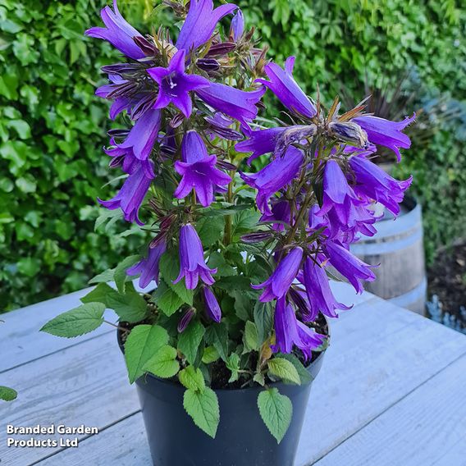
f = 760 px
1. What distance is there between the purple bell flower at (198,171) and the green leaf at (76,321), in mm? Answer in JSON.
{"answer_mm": 179}
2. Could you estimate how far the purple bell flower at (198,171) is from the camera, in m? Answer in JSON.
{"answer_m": 0.552}
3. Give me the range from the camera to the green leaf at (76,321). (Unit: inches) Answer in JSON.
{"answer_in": 24.9}
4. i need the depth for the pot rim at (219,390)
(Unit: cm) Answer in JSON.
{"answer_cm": 62.1}
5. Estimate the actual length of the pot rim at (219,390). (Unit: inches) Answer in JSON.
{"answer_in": 6.5}
